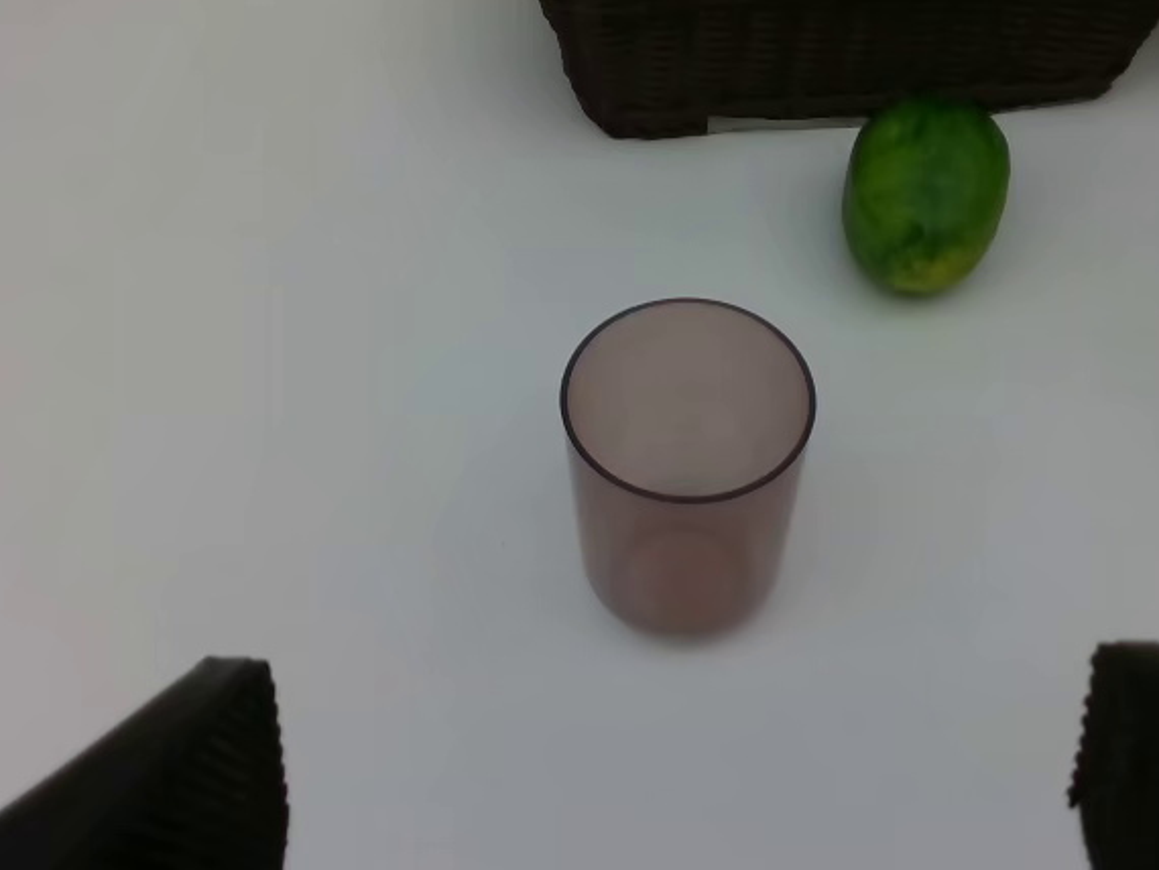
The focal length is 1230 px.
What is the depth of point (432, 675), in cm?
39.9
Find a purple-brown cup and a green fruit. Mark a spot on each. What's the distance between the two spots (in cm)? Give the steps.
Purple-brown cup: at (690, 466), depth: about 38.9 cm
Green fruit: at (926, 196), depth: about 44.8 cm
Difference across the image: about 12.8 cm
Depth difference = 44.8 - 38.9 = 5.9 cm
Straight-line distance = sqrt(difference across the image^2 + depth difference^2) = sqrt(12.8^2 + 5.9^2) = 14.1 cm
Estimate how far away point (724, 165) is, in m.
0.536
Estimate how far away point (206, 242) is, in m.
0.512
